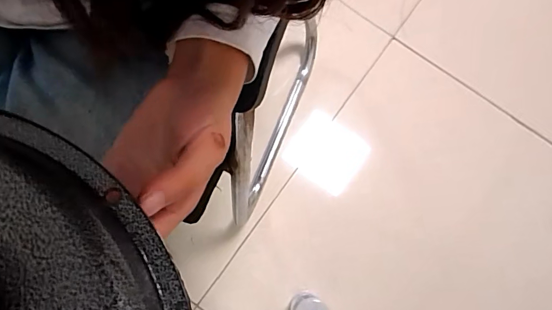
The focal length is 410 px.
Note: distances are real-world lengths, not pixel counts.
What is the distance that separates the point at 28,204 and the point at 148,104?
0.376 ft

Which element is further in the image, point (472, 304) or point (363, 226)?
point (363, 226)

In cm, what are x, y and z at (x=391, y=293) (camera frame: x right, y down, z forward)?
(42.2, 50.3, 146.4)

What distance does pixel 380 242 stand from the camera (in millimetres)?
1594

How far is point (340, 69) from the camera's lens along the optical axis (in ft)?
3.614

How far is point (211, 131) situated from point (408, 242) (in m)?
1.435

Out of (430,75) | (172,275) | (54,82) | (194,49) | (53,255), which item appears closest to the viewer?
(53,255)

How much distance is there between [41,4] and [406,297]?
1.408 meters

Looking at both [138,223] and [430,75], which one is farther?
[430,75]

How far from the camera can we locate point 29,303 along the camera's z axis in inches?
5.68

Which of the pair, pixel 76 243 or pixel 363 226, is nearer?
pixel 76 243

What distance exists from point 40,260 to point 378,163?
1584mm

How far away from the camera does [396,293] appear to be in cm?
145.5

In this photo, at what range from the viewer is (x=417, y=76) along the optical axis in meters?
1.439

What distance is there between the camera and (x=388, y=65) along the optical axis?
5.051 ft

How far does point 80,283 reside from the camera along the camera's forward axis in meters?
0.148

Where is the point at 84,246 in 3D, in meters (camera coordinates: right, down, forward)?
(-0.073, 0.035, 0.151)

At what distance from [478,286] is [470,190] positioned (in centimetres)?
30.3

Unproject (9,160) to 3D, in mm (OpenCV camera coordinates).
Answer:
(-107, 2, 161)

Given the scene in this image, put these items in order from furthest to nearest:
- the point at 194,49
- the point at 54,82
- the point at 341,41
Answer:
the point at 341,41 → the point at 54,82 → the point at 194,49

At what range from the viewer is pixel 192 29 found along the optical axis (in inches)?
10.65

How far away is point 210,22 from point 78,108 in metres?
0.148

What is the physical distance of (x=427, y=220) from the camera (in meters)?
1.415
